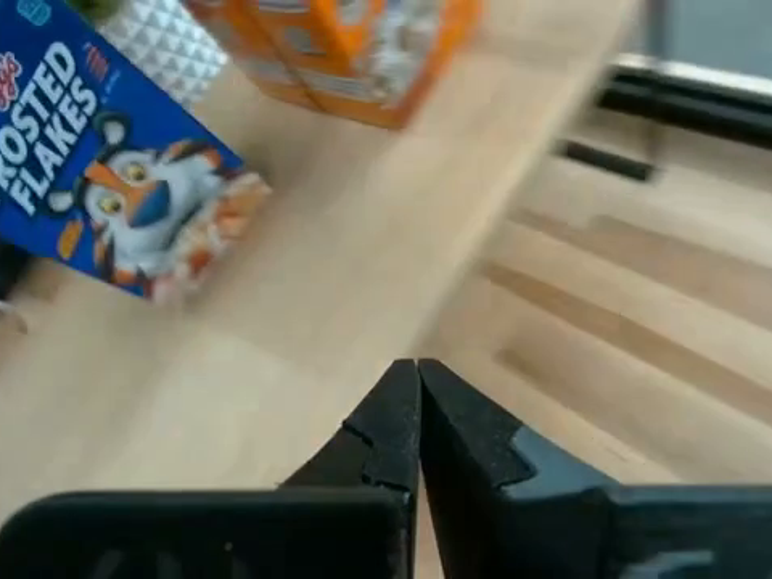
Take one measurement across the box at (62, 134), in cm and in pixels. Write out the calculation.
Physical span ≈ 7.2 cm
Edges: (15, 243), (104, 41)
Span in pixels = √((104 − 15)² + (243 − 41)²) = 221 px
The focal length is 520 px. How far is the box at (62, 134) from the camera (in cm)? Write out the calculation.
Distance = focal length × physical span / span in pixels = 520 × 7.2 / 221 = 16.9 cm
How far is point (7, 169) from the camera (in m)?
0.160
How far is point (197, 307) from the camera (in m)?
0.233
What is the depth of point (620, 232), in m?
0.313
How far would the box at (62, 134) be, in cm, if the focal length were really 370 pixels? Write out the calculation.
Distance = focal length × physical span / span in pixels = 370 × 7.2 / 221 = 12.1 cm
